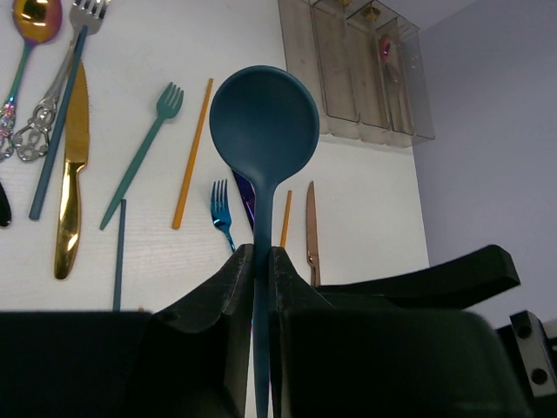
Depth of the teal fork located at <139, 152> minus depth of the dark teal spoon located at <264, 122>? (Unit: centimetres)
about 21.3 centimetres
Which is nearer in depth, the copper knife located at <312, 231> or the gold knife located at <70, 192>?
the gold knife
In terms of depth, which comes first from the camera: the orange chopstick located at <191, 152> or the spot at <91, 196>?
the spot at <91, 196>
Camera-to-blue fork located at <221, 209> range? (Unit: centimetres)
about 38.9 centimetres
How far is the spot at <216, 219> from where the picture was taken? (Unit: centimetres)
about 38.4 centimetres
